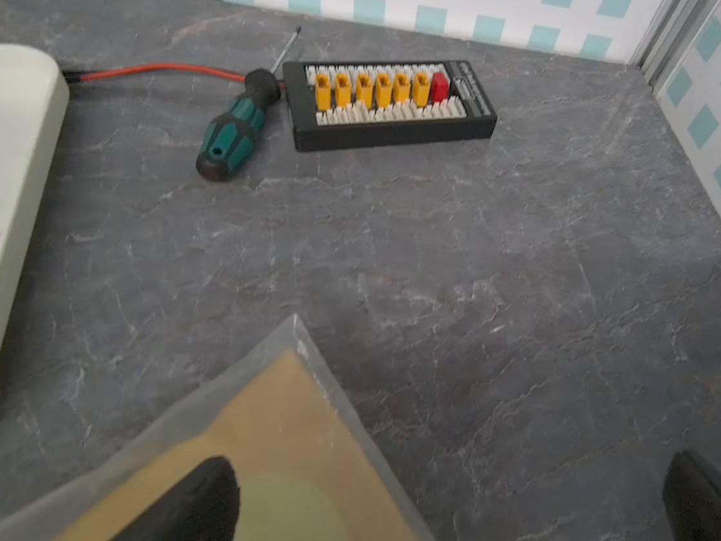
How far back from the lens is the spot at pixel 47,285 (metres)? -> 0.241 metres
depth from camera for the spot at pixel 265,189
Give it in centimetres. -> 28.1 centimetres
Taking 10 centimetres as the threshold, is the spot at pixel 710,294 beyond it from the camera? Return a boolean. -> true
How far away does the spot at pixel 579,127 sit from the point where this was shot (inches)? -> 13.3 inches
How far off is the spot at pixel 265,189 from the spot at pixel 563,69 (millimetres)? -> 301 millimetres
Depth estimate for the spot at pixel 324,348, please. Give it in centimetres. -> 22.9 centimetres
